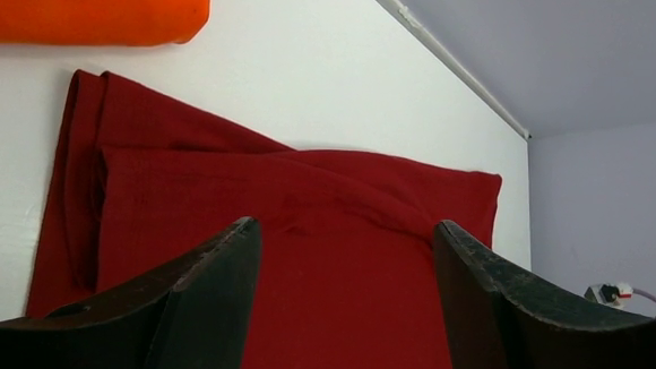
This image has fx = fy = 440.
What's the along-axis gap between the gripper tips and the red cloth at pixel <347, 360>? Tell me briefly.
Looks like 1.8 inches.
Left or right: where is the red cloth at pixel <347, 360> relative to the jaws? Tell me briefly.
Looks like left.
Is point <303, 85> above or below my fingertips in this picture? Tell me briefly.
Point <303, 85> appears above the fingertips in the picture.
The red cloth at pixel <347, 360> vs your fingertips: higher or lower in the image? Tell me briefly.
In the image, the red cloth at pixel <347, 360> appears lower than the fingertips.
